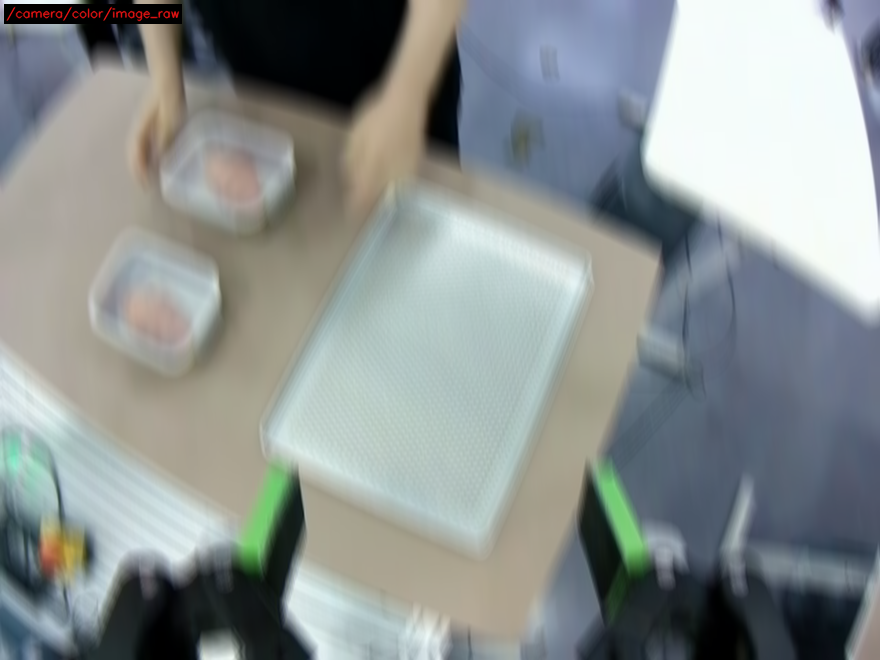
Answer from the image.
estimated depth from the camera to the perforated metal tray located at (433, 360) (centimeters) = 63.3
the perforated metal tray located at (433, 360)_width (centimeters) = 31.0
